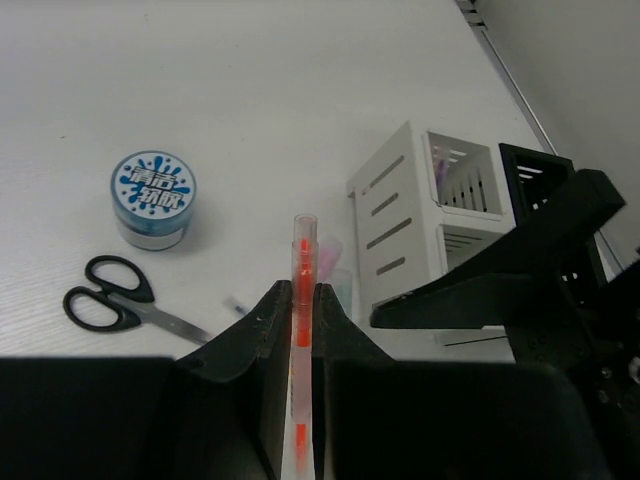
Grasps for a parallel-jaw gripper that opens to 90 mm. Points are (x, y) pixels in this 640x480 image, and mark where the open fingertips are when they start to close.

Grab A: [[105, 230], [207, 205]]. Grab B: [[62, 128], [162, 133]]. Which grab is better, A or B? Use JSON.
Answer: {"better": "A", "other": "misses"}

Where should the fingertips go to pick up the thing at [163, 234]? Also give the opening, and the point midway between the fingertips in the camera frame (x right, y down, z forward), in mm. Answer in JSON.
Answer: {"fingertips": [[98, 200], [205, 205]], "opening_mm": 85, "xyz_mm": [-137, -37, 332]}

